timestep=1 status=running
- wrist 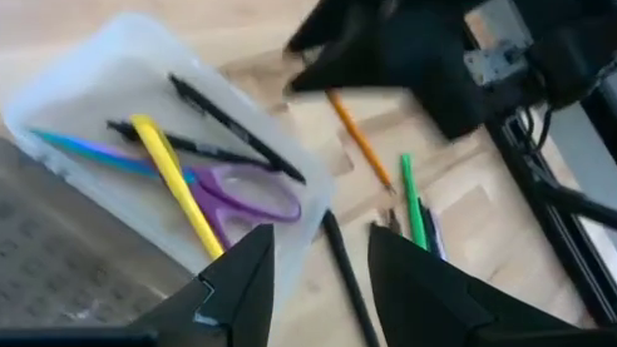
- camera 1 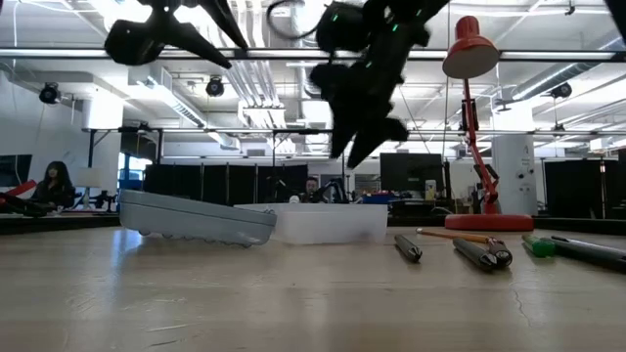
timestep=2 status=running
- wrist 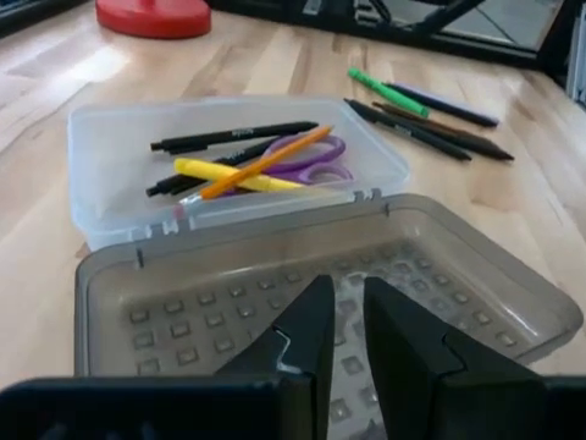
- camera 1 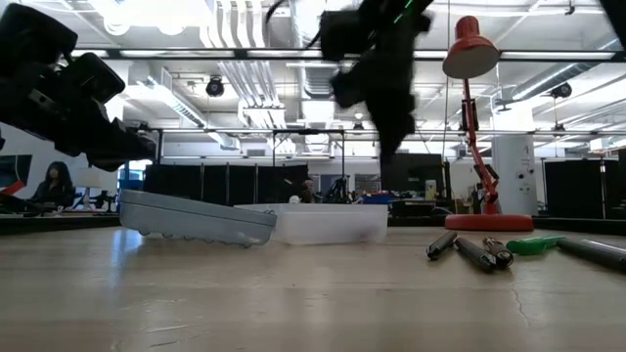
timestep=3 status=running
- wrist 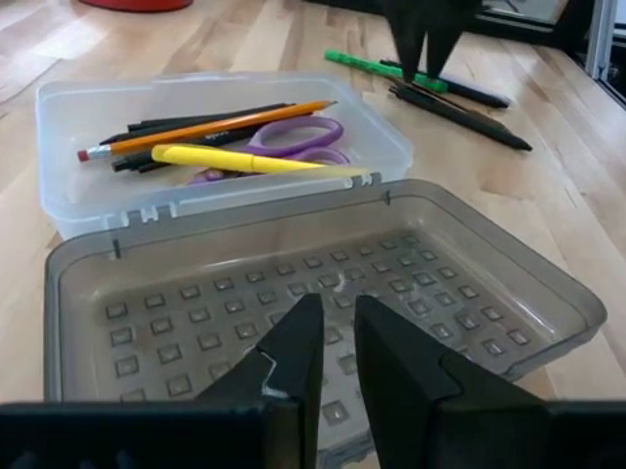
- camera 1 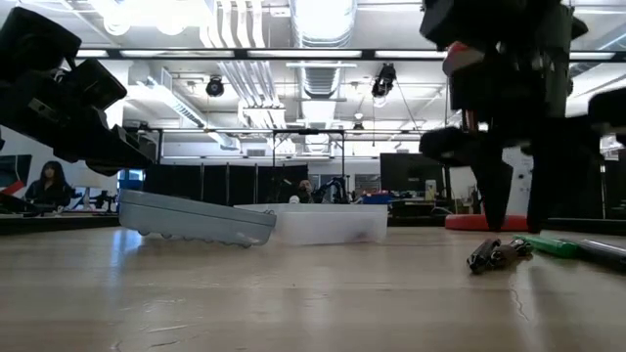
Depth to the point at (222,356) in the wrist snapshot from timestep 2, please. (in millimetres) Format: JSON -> {"answer_mm": 172}
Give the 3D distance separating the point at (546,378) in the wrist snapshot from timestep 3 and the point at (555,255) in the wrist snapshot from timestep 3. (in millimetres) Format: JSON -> {"answer_mm": 104}
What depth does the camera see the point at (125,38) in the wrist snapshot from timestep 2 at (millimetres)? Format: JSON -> {"answer_mm": 510}
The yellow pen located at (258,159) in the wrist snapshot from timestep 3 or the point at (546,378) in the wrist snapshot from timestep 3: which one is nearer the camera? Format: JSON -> {"answer": "point at (546,378) in the wrist snapshot from timestep 3"}
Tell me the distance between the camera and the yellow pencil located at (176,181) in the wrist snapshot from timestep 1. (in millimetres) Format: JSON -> {"answer_mm": 299}
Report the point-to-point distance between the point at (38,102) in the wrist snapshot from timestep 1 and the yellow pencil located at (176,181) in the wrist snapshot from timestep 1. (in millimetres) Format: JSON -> {"answer_mm": 112}
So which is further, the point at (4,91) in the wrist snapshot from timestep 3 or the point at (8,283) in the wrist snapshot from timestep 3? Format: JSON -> {"answer": "point at (4,91) in the wrist snapshot from timestep 3"}
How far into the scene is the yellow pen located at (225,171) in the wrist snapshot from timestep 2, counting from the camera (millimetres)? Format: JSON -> {"answer_mm": 269}
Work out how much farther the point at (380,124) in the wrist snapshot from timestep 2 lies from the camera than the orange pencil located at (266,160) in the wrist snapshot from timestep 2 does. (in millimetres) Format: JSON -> {"answer_mm": 129}
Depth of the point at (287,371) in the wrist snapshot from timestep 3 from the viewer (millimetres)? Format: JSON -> {"answer_mm": 65}
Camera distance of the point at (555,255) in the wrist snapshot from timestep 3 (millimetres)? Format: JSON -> {"answer_mm": 282}
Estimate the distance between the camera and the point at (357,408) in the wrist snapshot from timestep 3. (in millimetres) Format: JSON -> {"answer_mm": 164}
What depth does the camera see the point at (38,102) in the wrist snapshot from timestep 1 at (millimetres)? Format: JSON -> {"answer_mm": 278}
